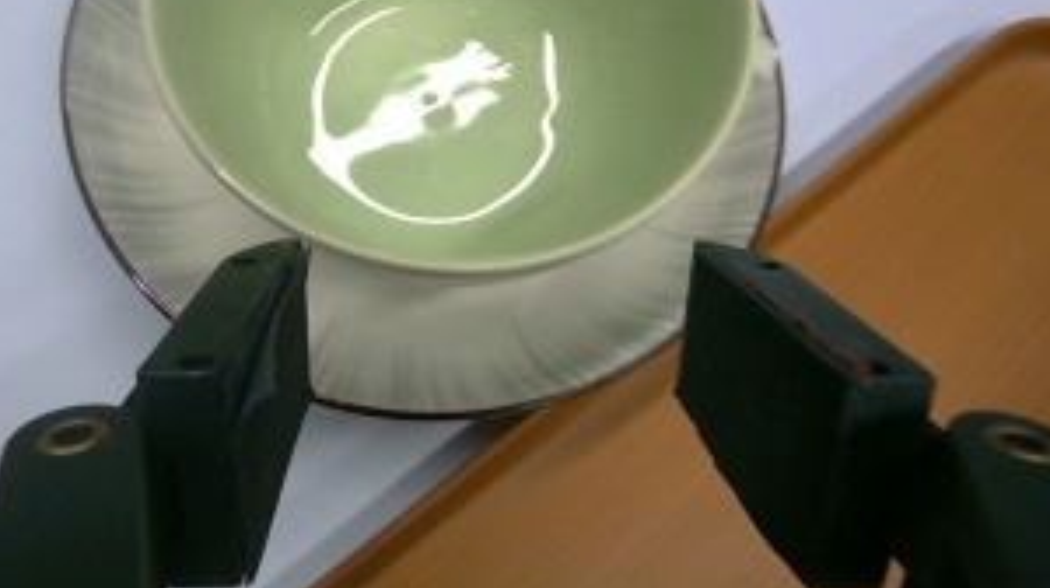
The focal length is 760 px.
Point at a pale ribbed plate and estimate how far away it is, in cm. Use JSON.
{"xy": [432, 344], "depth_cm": 18.9}
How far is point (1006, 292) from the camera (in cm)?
21.5
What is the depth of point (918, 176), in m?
0.23
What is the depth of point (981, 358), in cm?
20.9
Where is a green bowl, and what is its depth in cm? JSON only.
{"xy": [453, 12], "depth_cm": 22.2}
